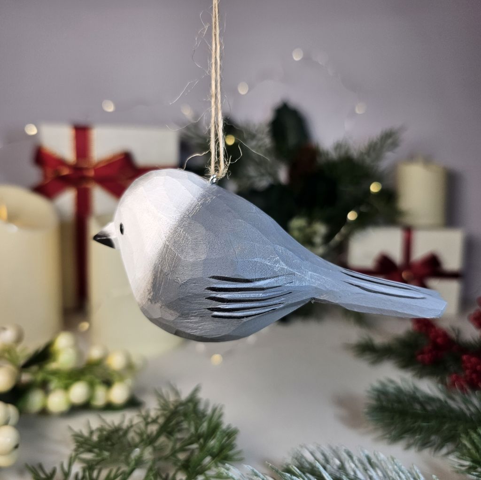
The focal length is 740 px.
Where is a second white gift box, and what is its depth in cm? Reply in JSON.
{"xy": [413, 258], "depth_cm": 58.1}
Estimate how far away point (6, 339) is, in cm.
45.9
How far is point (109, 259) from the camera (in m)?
0.54
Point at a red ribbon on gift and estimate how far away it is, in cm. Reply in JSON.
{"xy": [82, 186], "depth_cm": 59.1}
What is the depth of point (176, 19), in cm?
60.3
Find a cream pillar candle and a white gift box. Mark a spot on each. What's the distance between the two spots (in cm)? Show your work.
Cream pillar candle: pixel (119, 304), depth ≈ 53.2 cm
White gift box: pixel (102, 200), depth ≈ 59.2 cm
Offset across the image ≈ 8.1 cm
Depth offset = 59.2 − 53.2 = 6.0 cm
Distance = √(offset across the image² + depth offset²) = √(8.1² + 6.0²) = 10.1 cm
